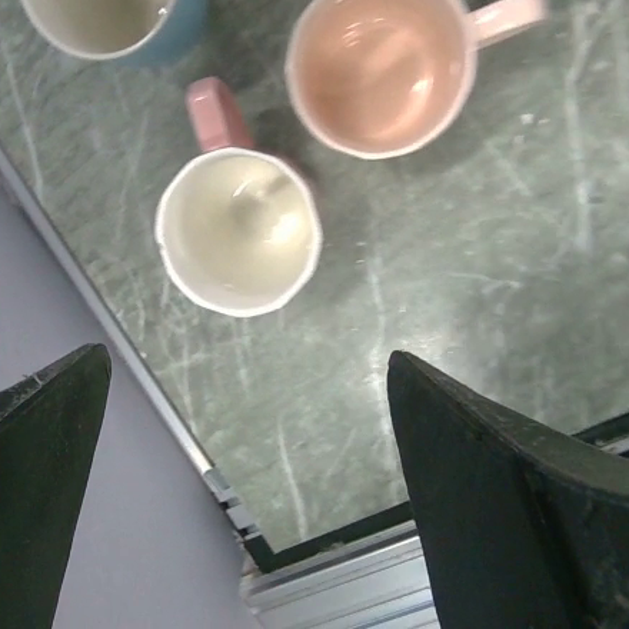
Does moving the pink cup located at (385, 43) a short way to the right in the image take it farther from the pink mug located at (239, 235)? yes
If the pink cup located at (385, 43) stays put and the pink mug located at (239, 235) is nudged so they separate, which way is the pink mug located at (239, 235) nudged, right or left, as the camera sees it? left
In a y-up frame laid over the photo, is the y component of the offset vector from the pink mug located at (239, 235) toward the pink cup located at (385, 43) negative or positive? positive
